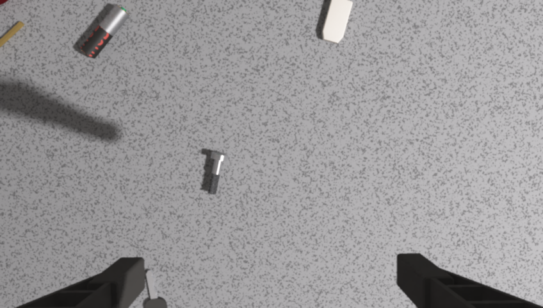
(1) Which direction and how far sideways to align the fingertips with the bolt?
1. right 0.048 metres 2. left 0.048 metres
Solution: 2
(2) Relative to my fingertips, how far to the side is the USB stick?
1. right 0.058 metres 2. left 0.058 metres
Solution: 1
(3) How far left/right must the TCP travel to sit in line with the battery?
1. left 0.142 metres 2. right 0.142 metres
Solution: 1
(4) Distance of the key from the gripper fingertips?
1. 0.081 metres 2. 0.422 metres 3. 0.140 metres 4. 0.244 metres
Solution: 4
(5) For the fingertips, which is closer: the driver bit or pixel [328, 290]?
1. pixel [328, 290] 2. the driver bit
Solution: 1
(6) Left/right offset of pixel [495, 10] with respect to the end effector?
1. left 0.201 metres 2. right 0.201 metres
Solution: 2
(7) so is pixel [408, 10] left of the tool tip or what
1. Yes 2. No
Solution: 2
